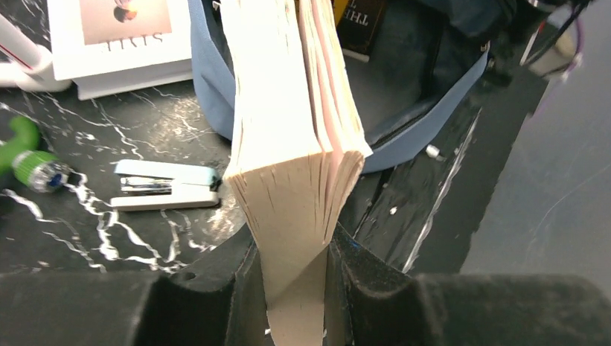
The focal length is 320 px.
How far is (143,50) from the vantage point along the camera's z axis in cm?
34.2

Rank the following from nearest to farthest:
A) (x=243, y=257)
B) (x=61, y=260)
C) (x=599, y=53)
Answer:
(x=243, y=257) < (x=61, y=260) < (x=599, y=53)

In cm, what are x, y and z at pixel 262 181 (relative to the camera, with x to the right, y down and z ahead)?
(-1.1, 0.2, 7.9)

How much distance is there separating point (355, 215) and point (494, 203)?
0.17 meters

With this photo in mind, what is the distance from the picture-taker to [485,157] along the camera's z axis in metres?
0.39

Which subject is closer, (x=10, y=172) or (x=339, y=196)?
(x=339, y=196)

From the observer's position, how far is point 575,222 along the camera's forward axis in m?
0.38

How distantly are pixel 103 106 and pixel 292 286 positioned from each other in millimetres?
360

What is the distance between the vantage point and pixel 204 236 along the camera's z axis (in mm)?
339

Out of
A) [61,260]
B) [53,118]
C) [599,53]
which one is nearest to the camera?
[61,260]

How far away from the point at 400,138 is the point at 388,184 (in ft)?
0.27

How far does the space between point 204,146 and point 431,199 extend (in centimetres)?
26.8

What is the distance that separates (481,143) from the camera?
39.7 cm

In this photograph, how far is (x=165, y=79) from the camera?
370 millimetres

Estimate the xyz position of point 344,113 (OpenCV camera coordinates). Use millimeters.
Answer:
(10, -15, 82)

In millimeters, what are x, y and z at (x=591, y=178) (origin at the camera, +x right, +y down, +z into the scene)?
(355, 7, 399)

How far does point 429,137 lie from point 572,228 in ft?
0.72

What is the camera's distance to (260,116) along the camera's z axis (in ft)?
0.27

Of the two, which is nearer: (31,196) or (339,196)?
(339,196)

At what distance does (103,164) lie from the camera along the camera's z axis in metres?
0.35

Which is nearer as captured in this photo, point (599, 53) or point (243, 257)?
point (243, 257)

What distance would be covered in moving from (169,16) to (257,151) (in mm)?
354

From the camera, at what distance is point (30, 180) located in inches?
12.03
